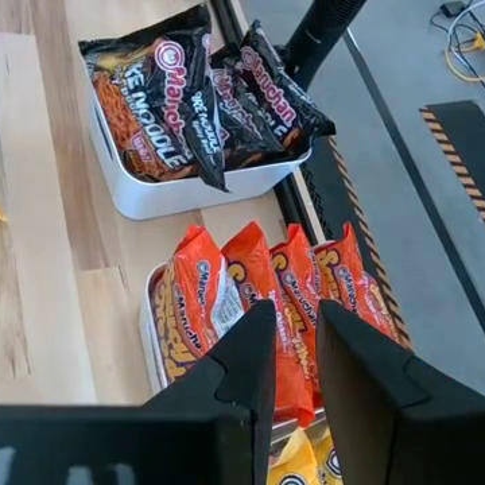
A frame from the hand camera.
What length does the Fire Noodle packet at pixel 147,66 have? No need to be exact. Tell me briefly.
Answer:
It's about 13 cm long.
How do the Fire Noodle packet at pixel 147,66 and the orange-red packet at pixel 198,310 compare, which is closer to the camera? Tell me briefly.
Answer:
The orange-red packet is closest.
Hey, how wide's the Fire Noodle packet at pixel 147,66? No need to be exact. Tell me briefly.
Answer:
I'd put it at 10 cm.
